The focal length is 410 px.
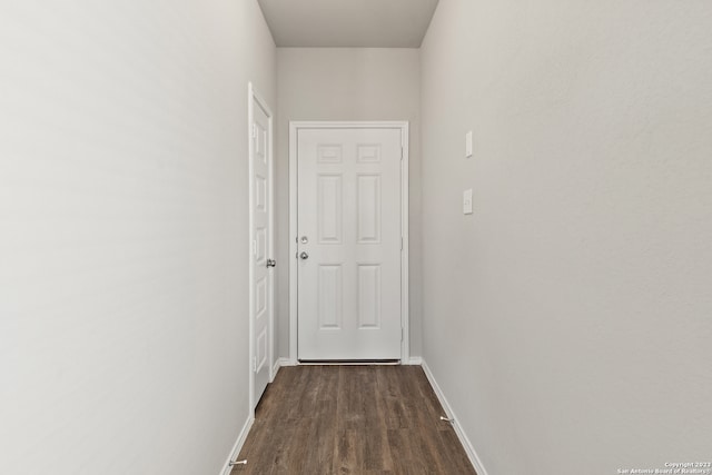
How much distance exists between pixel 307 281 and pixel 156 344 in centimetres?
217

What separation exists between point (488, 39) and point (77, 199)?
1656mm

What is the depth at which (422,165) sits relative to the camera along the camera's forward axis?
131 inches

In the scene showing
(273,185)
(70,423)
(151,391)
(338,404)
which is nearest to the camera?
(70,423)

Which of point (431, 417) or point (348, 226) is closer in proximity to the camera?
point (431, 417)

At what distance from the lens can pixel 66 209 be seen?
32.0 inches

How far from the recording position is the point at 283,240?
334 cm

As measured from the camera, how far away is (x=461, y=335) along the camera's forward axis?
2.17 metres

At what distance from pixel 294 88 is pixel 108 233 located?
268 centimetres

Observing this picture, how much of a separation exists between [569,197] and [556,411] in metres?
0.61

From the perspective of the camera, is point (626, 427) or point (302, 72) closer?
point (626, 427)

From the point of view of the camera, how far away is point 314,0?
8.69 ft

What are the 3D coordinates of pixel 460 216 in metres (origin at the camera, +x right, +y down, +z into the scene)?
(0.56, -0.11, 2.19)

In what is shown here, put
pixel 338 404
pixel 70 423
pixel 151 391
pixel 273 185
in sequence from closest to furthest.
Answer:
pixel 70 423, pixel 151 391, pixel 338 404, pixel 273 185

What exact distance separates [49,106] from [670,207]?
1.19 m

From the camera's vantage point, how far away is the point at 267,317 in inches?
116

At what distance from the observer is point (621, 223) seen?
35.2 inches

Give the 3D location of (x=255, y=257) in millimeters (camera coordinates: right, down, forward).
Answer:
(-617, 123, 2482)

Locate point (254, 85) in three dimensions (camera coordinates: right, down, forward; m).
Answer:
(-0.63, -0.94, 2.50)

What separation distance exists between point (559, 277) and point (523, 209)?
32cm

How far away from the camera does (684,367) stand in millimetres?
732

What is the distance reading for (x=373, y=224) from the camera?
3.37 metres

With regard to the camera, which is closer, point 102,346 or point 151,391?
point 102,346
